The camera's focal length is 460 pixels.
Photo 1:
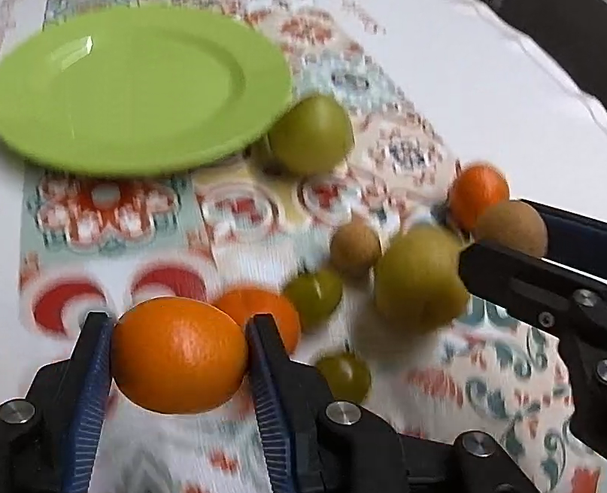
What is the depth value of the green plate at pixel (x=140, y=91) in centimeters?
Around 29.8 centimeters
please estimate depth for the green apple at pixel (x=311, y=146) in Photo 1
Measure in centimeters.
Around 24.9 centimeters
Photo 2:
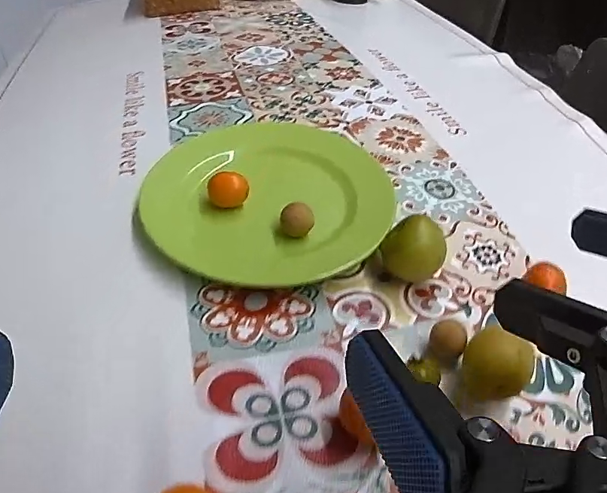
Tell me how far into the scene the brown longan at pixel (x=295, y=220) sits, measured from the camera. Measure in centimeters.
Around 35.6 centimeters
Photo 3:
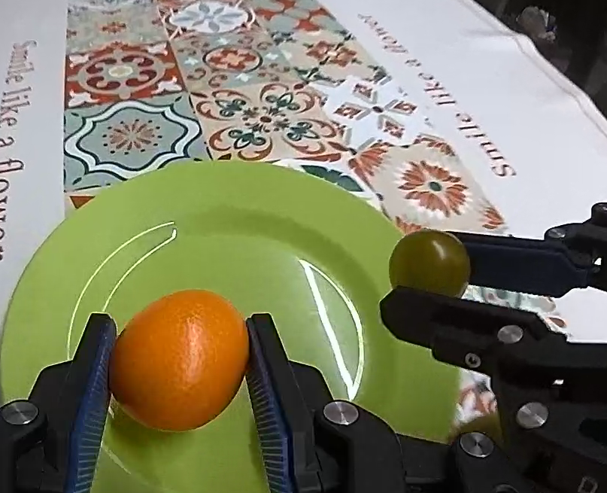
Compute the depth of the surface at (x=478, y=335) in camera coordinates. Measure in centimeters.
Around 12.0 centimeters
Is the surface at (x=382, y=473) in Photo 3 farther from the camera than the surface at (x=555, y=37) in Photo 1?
No
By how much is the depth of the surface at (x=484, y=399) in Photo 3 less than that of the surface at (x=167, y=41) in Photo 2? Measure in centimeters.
49.3 centimeters
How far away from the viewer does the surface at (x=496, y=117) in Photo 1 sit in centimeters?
Around 37.9 centimeters
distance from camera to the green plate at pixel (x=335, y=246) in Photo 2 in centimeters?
Around 35.4 centimeters
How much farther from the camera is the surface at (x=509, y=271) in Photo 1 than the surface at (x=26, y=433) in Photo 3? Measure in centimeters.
7.5 centimeters
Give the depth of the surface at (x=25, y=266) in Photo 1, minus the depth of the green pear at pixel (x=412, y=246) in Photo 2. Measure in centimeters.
-12.1 centimeters
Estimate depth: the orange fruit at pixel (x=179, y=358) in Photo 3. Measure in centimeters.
Around 9.4 centimeters
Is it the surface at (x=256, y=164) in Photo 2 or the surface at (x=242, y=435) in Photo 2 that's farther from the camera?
The surface at (x=256, y=164) in Photo 2
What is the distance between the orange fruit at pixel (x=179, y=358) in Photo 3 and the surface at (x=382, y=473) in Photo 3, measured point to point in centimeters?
Around 4.9 centimeters
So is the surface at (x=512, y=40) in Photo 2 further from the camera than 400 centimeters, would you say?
No
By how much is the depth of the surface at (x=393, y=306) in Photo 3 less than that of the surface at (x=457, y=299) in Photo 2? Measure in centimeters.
20.0 centimeters
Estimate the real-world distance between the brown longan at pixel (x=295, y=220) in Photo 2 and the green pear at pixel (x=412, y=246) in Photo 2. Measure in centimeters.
Around 9.3 centimeters
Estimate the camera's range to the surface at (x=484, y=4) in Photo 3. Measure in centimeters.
Around 63.3 centimeters
